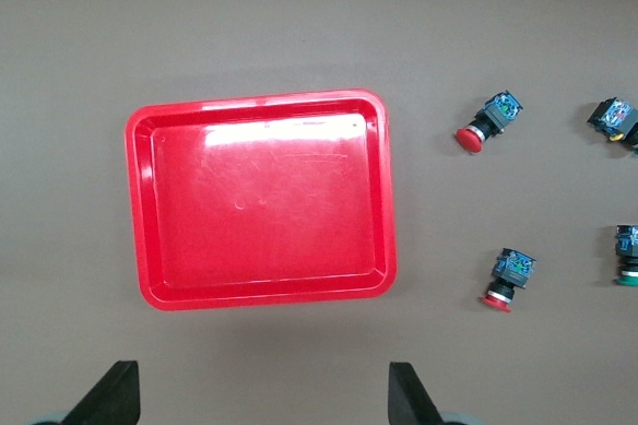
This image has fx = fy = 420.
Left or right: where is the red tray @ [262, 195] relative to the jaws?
Left
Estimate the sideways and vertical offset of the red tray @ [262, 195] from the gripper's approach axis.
1 inch to the left; 2 inches up
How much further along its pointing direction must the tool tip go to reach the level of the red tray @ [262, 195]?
16 inches
